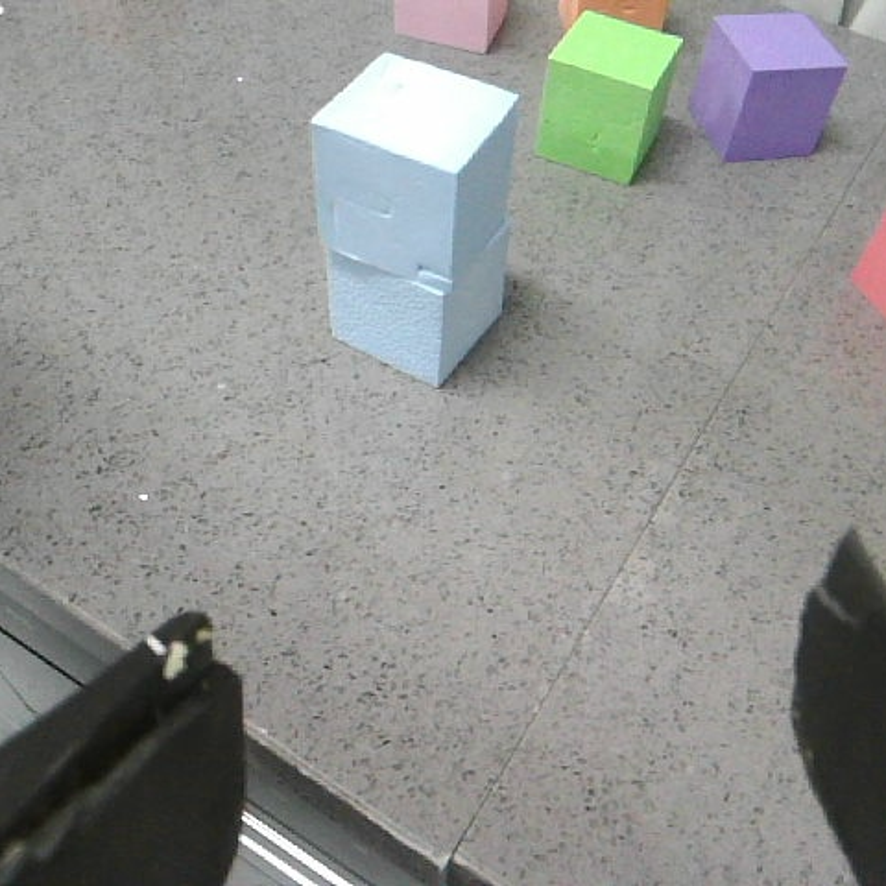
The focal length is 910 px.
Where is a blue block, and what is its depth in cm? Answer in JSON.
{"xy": [414, 143], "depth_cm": 33.6}
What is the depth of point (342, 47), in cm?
59.2
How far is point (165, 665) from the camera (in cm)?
9.7
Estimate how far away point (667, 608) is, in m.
0.36
